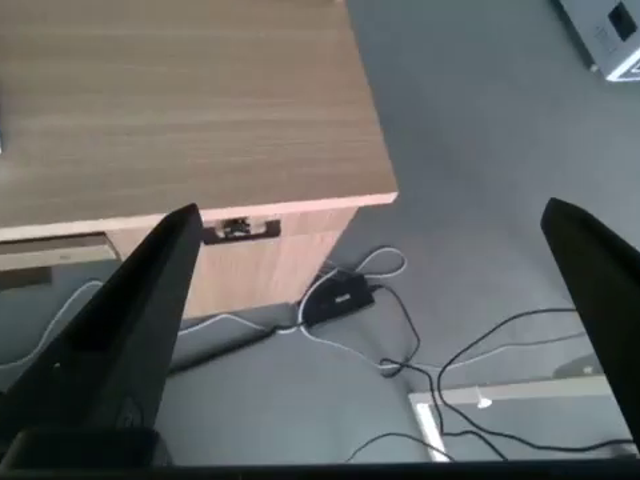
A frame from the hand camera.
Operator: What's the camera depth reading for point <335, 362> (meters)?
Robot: Roughly 1.19 m.
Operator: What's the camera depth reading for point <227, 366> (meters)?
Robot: Roughly 1.12 m.
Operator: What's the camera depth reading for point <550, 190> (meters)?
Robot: Roughly 1.60 m.
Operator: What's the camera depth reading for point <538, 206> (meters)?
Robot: Roughly 1.56 m.
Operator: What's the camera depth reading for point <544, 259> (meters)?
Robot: Roughly 1.50 m.
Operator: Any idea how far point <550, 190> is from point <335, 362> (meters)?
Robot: ~1.07 m
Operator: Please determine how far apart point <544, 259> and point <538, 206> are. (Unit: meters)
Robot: It comes to 0.20 m.
